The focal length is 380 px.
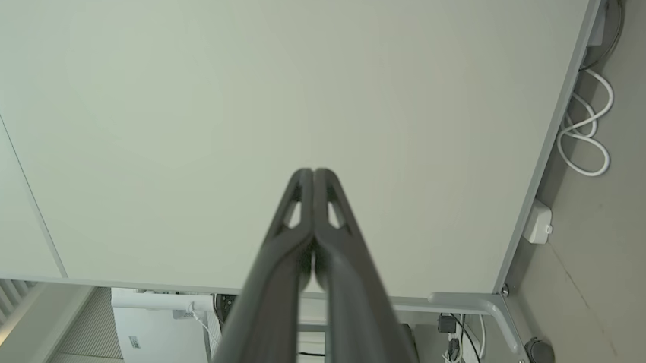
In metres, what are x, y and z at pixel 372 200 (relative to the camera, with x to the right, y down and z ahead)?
(0.112, 0.040, 0.838)

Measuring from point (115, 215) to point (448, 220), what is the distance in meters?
0.784

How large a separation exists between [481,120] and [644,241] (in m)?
0.332

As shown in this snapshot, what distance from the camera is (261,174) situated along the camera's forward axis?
0.807 meters

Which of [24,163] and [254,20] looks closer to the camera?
[254,20]

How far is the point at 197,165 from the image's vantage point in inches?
31.32

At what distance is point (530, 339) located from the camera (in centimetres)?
87.7

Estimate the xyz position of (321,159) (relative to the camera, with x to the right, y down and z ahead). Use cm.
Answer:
(-0.4, -4.7, 77.6)

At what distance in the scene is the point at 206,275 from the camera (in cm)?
98.1

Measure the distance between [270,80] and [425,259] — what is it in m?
0.576

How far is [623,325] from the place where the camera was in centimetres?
64.1

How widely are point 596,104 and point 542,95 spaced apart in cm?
11.4

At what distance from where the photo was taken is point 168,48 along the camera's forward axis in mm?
660

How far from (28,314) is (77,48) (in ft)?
8.377

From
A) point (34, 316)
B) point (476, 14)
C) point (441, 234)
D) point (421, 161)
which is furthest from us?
point (34, 316)

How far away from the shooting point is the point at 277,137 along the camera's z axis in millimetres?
758

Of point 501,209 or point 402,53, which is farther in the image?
point 501,209

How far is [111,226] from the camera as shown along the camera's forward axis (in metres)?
0.897

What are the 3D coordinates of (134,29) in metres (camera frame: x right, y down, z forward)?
(-0.340, -0.273, 0.641)

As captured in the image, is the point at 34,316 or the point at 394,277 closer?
the point at 394,277

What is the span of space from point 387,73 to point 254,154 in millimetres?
316

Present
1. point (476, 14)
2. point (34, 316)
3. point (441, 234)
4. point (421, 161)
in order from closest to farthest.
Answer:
point (476, 14)
point (421, 161)
point (441, 234)
point (34, 316)

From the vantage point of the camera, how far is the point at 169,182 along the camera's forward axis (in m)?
0.821
